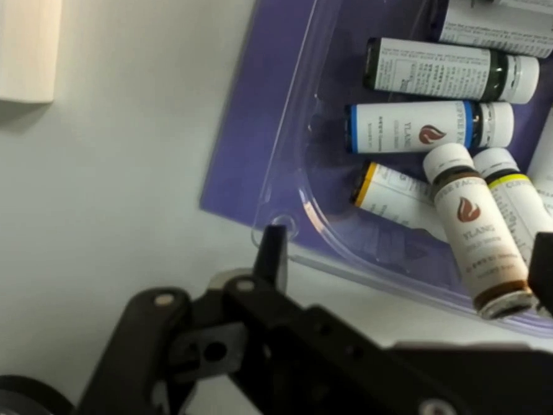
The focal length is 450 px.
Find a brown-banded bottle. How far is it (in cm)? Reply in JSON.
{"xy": [478, 236], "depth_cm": 18.0}
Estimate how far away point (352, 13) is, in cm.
23.0
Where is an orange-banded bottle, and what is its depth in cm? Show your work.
Pixel: (391, 195)
Edge pixels: (398, 224), (416, 179)
Span in the image = √((416 − 398)² + (224 − 179)²) = 48 px
Physical span ≈ 2.4 cm
Distance from the camera = focal length × physical span ÷ span in the image = 450 × 2.4 ÷ 48 = 22.5 cm
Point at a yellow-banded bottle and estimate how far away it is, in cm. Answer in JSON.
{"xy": [519, 207], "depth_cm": 19.5}
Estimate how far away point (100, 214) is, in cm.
26.3
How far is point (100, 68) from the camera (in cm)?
25.0
